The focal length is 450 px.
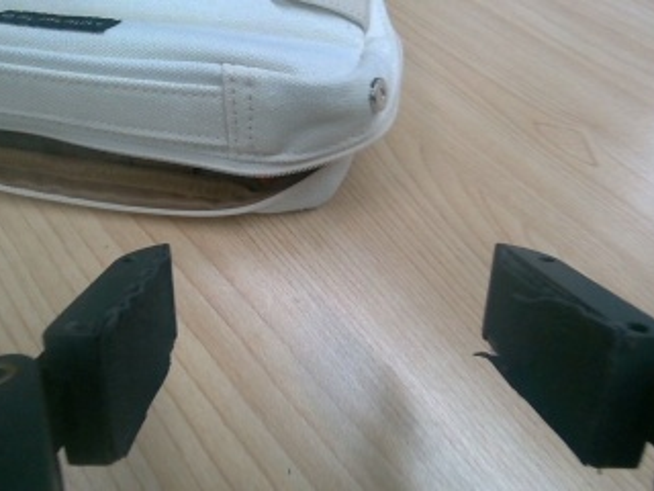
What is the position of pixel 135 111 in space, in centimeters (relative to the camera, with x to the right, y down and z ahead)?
(-6.0, -4.2, 13.6)

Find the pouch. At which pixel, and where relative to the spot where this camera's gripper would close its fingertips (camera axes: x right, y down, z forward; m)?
(166,93), offset (-0.048, -0.052, 0.017)

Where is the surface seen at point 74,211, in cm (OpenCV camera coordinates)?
(-10.1, -1.3, 16.9)

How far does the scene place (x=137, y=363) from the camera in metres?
0.074

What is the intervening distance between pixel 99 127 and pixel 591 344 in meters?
0.147

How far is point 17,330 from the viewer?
0.477 ft

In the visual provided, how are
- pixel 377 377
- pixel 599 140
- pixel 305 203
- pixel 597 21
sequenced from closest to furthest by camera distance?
pixel 377 377, pixel 305 203, pixel 599 140, pixel 597 21

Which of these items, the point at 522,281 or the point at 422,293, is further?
the point at 422,293

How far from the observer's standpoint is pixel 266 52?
0.127 metres

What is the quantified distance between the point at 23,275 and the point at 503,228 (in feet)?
0.603

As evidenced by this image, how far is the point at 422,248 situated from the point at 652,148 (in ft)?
0.395

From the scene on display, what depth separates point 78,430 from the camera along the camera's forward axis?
65mm

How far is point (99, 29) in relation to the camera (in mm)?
127

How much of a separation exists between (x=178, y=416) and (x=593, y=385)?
0.114 metres

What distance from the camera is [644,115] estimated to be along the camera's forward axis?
8.49 inches

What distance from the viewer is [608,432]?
0.236ft

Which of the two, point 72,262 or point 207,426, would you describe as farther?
point 72,262

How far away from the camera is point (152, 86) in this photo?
12.9 cm
